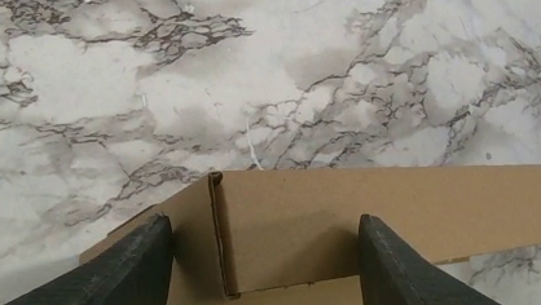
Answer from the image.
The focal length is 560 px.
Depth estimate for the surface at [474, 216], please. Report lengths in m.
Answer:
Roughly 0.176 m
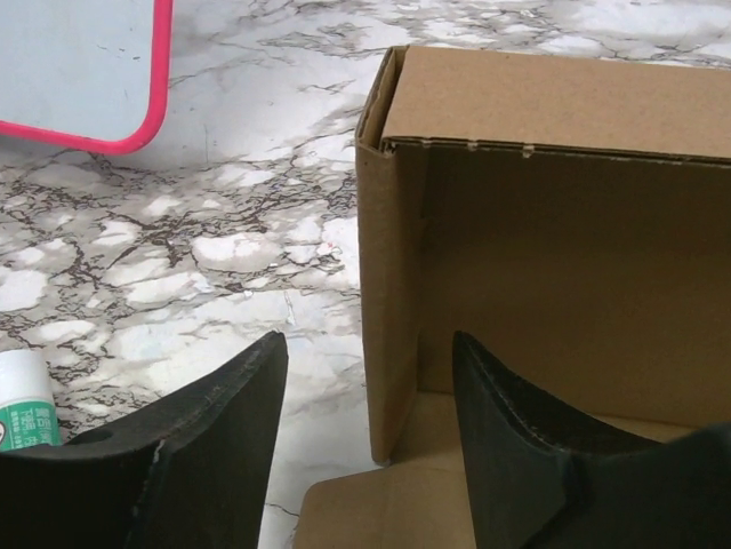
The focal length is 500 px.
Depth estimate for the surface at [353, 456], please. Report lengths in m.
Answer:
Roughly 0.174 m
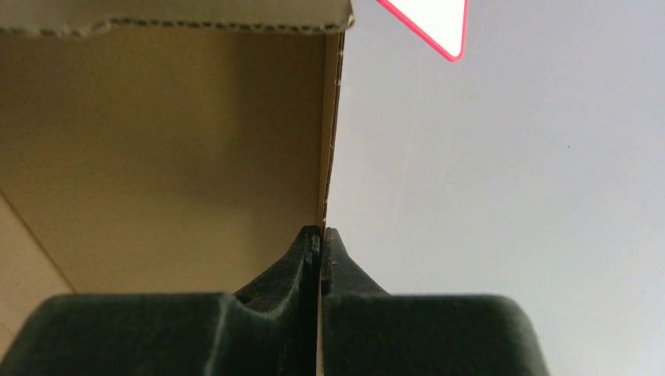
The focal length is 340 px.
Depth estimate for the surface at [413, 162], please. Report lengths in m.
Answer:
Roughly 0.598 m
